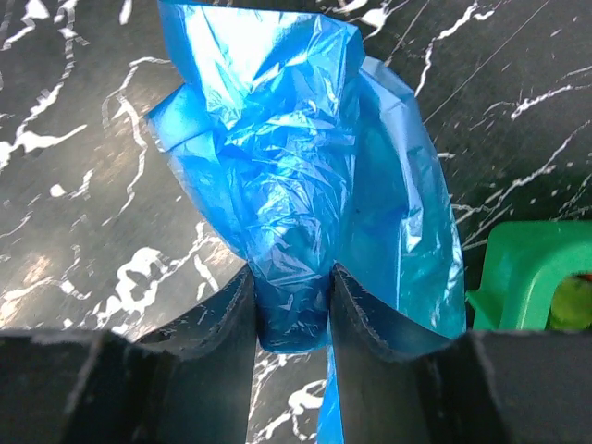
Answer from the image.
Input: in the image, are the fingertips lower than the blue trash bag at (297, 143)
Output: Yes.
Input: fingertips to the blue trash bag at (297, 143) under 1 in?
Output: No.
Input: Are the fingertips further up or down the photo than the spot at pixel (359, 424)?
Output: Up.
